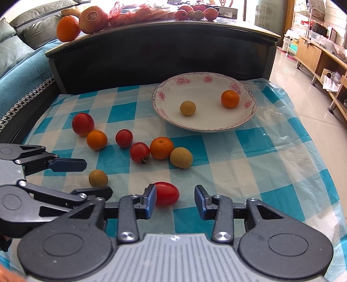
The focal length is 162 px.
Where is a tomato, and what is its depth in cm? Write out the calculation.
Pixel: (166, 193)
Edge pixels: (162, 181), (169, 205)
Apparent size = sqrt((169 - 162)^2 + (205 - 181)^2) = 25 px
Physical size: about 2.9 cm
Depth = focal length * physical size / apparent size = 162 * 2.9 / 25 = 18.8 cm
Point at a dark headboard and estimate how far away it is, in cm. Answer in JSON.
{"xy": [152, 54], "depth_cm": 31.6}
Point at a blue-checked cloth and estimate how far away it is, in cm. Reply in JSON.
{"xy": [238, 152], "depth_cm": 22.4}
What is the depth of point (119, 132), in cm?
23.6
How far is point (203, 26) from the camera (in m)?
0.253
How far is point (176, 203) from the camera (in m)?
0.187
